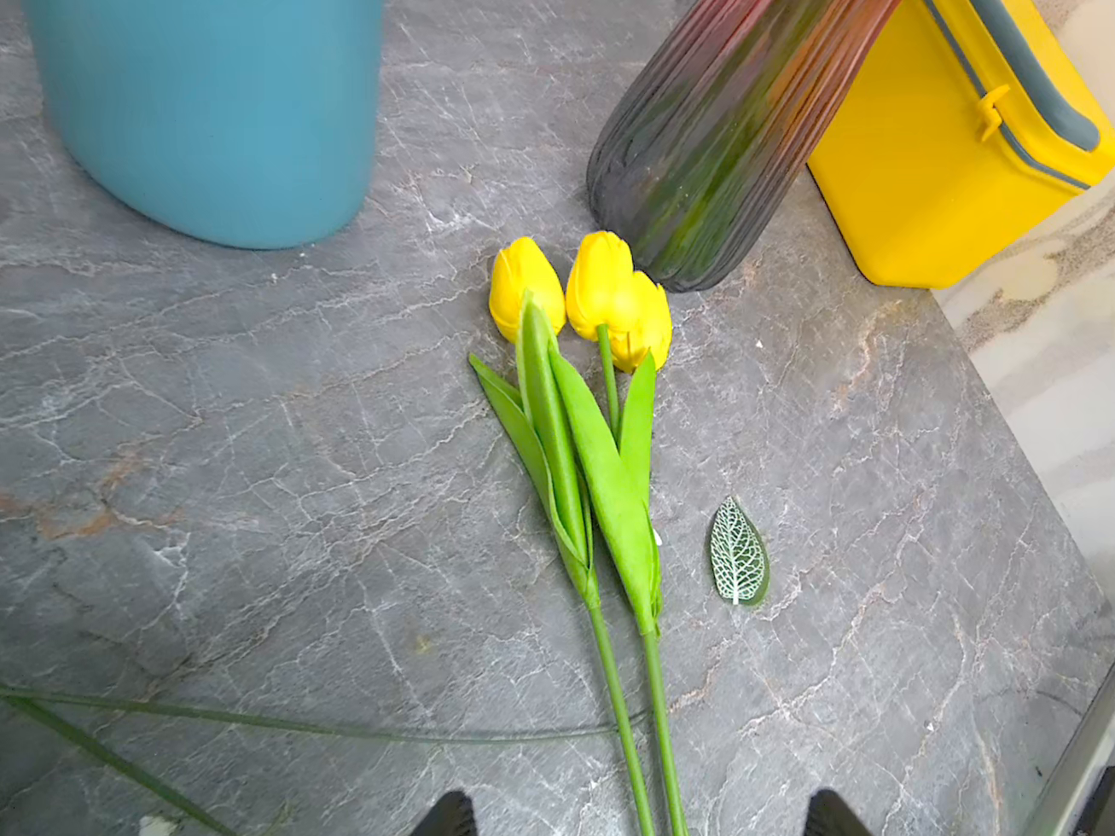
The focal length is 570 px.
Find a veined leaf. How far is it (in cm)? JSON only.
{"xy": [735, 540], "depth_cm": 29.0}
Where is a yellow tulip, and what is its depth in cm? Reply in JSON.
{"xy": [525, 281], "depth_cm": 24.3}
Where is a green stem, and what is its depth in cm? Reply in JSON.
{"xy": [599, 625], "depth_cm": 22.7}
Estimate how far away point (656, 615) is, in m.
0.237
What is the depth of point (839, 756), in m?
0.275
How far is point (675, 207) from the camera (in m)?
0.286
